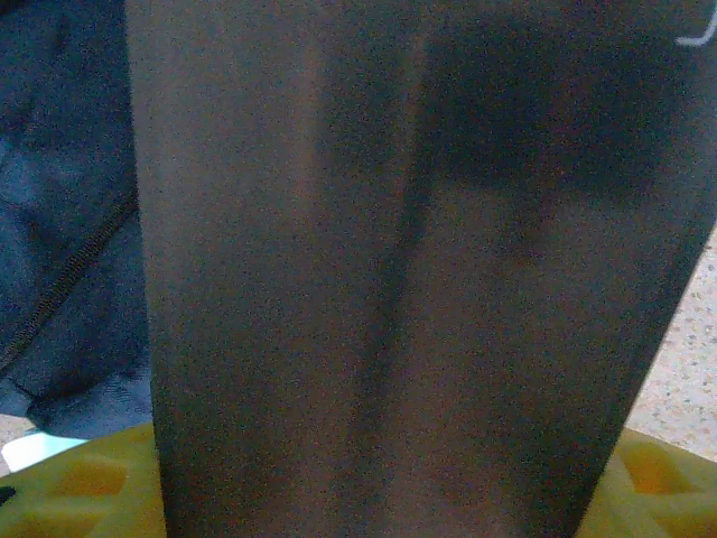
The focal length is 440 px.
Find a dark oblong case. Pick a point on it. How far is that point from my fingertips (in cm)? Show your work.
Where the fingertips would meet: at (366, 436), depth ~ 9.3 cm
Dark oblong case: at (392, 280), depth ~ 5.4 cm
Ahead = object depth - fingertip depth = 5.4 - 9.3 = -3.9 cm
Right of the fingertips ~ 0.3 cm
Down from the fingertips ~ -3.4 cm
Total distance = sqrt(ahead**2 + right**2 + down**2) = sqrt((-3.9)**2 + 0.3**2 + (-3.4)**2) = 5.2 cm
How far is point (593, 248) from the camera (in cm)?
5.2
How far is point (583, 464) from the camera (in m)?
0.063
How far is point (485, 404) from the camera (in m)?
0.060
